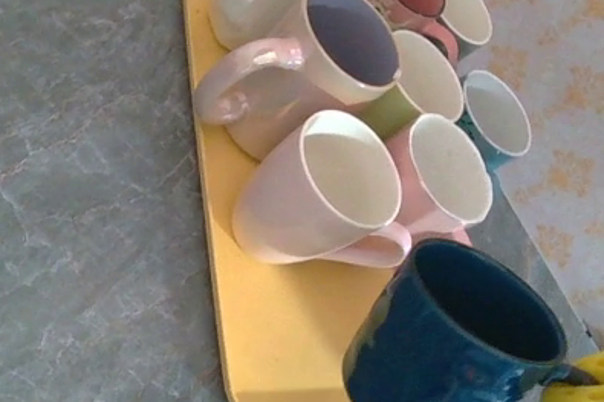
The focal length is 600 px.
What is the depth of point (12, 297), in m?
0.33
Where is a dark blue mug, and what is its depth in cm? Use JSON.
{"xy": [456, 338], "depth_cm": 26.9}
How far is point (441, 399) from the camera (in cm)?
28.6
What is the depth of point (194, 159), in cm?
44.2
